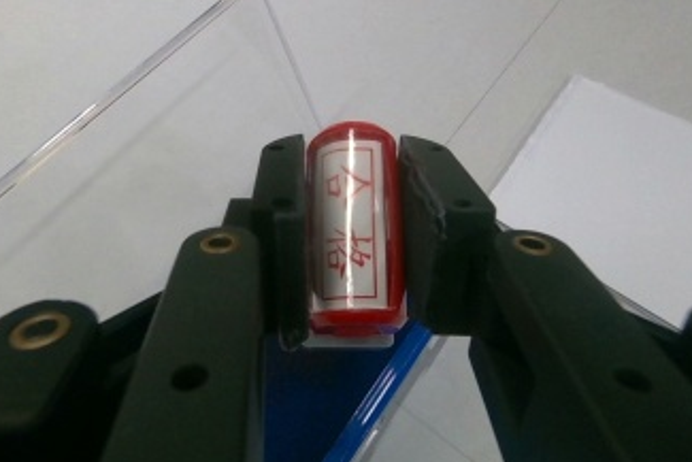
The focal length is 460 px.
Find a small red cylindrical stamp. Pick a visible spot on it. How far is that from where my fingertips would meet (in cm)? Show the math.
Where the fingertips would meet: at (339, 199), depth ≈ 10.8 cm
Small red cylindrical stamp: at (352, 158), depth ≈ 10.6 cm
Forward = object depth − fingertip depth = 10.6 − 10.8 = -0.2 cm
Right of the fingertips ≈ 0.3 cm
Down from the fingertips ≈ -0.9 cm
Distance = √(forward² + right² + down²) = √((-0.2)² + 0.3² + (-0.9)²) = 1.0 cm
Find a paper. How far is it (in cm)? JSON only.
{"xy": [624, 182], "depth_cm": 21.9}
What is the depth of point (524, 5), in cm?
28.0
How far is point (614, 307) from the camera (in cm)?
6.4
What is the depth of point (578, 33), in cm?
26.8
